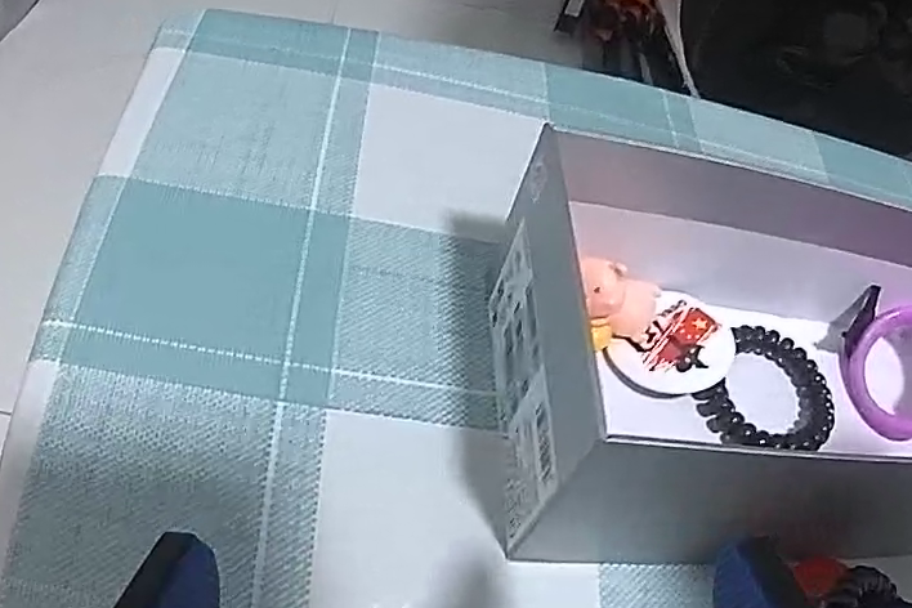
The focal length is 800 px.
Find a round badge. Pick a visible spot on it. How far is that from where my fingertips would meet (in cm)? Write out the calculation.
Where the fingertips would meet: at (459, 557), depth ≈ 13.1 cm
Round badge: at (682, 352), depth ≈ 23.7 cm
Ahead = object depth − fingertip depth = 23.7 − 13.1 = 10.6 cm
Right of the fingertips ≈ 6.8 cm
Down from the fingertips ≈ -3.4 cm
Straight-line distance = √(ahead² + right² + down²) = √(10.6² + 6.8² + (-3.4)²) = 13.0 cm
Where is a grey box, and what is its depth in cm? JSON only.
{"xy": [609, 469], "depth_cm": 15.8}
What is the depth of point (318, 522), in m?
0.189
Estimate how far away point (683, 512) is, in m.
0.177
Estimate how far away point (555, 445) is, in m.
0.171
